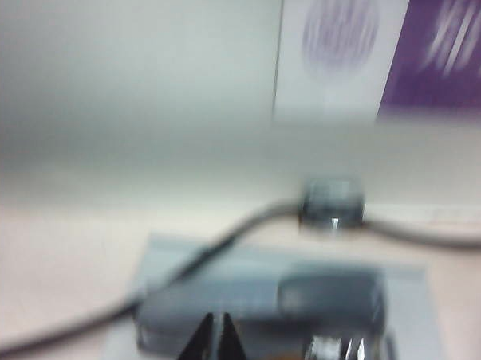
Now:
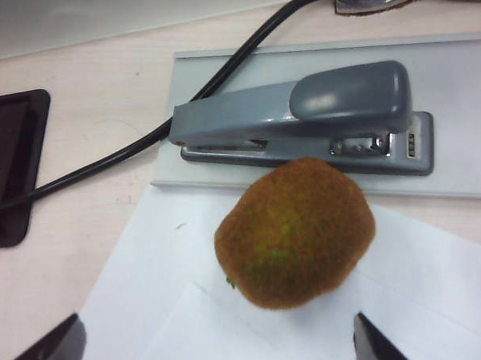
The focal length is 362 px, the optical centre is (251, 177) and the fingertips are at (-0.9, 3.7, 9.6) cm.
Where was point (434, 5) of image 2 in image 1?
[376, 240]
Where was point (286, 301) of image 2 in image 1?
out of view
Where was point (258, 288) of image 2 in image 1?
out of view
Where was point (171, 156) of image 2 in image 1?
[121, 342]
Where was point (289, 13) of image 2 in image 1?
[260, 221]
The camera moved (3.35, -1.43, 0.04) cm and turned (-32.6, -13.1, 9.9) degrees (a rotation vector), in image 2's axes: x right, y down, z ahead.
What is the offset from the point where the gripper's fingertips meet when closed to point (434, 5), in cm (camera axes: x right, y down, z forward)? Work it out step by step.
Match in image 1: (376, 240)
Lens distortion: small
Corrected for the turn = (376, 240) rotated by (32.6, 13.1, -9.9) degrees = (489, -18)
Parallax in x = 489 - 434 = 55 px
Pixels from centre = 489 - 251 = 238 px
Depth = (focal length · move right - pixels from centre · move ahead) / parallax = (362 · 3.35 - 238 · 0.04) / 55 = (1212.7 - 9.52) / 55 = 1203.18 / 55 = 21.9 cm
Right of the camera = (x - centre x) · depth / focal length = (434 - 251) · 21.9 / 362 = 11.1 cm
Down from the camera = (y - centre y) · depth / focal length = (5 - 177) · 21.9 / 362 = -10.4 cm
Offset = (right, down, depth) - fingertips = (11.1, -10.4, 21.9) - (-0.9, 3.7, 9.6) = (12.0, -14.1, 12.3) cm
Between the fingers? no
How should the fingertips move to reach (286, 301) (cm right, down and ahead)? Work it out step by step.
Match in image 1: out of view, so can't triangulate
Depth by eye ≈ 13.4 cm
Right of the camera = (x - centre x) · depth / focal length = (286 - 251) · 13.4 / 362 = 1.3 cm
Down from the camera = (y - centre y) · depth / focal length = (301 - 177) · 13.4 / 362 = 4.6 cm
Offset = (right, down, depth) - fingertips = (1.3, 4.6, 13.4) - (-0.9, 3.7, 9.6) = (2.2, 0.9, 3.8) cm
Between the fingers? no
